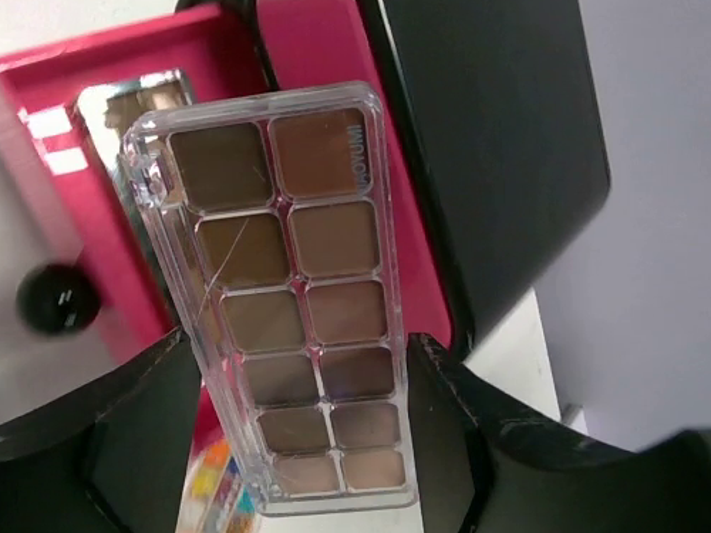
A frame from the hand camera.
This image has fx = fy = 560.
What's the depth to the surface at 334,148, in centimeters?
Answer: The z-distance from the camera to the surface at 334,148 is 11.3 centimeters.
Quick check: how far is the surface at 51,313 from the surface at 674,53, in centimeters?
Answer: A straight line from the surface at 51,313 to the surface at 674,53 would be 59.8 centimeters long.
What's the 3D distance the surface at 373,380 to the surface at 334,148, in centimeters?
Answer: The vector from the surface at 373,380 to the surface at 334,148 has a length of 6.6 centimeters.
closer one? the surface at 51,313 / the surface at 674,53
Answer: When the surface at 51,313 and the surface at 674,53 are compared by distance to the camera, the closer is the surface at 51,313.
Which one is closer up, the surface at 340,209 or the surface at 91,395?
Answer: The surface at 340,209 and the surface at 91,395 differ in depth, and the closer of them is the surface at 91,395.
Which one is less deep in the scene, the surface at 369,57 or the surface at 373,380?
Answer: Between the surface at 373,380 and the surface at 369,57, the nearer to the camera turns out to be the surface at 373,380.
